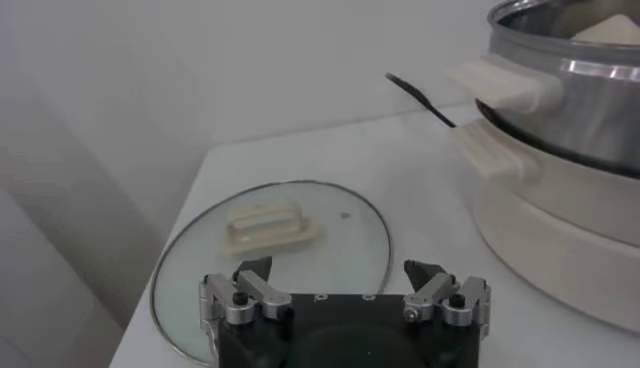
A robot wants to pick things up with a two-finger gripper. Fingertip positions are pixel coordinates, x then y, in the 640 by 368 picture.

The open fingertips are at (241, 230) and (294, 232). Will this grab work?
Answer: No

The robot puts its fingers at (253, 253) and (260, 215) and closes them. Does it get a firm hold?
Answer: Yes

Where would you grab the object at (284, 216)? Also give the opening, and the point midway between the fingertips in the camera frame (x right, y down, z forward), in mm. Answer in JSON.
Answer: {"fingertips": [[277, 254], [307, 206]], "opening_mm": 81, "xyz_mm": [-32, 49, 378]}

